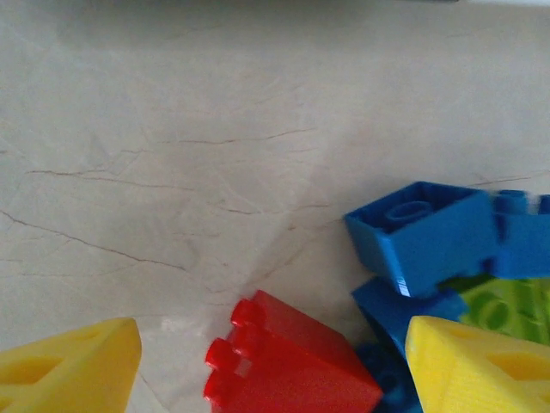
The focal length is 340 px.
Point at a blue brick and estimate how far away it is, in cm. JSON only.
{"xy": [426, 234], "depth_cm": 9.0}
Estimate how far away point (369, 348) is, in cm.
12.1
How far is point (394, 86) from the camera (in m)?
0.114
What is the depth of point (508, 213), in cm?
9.6
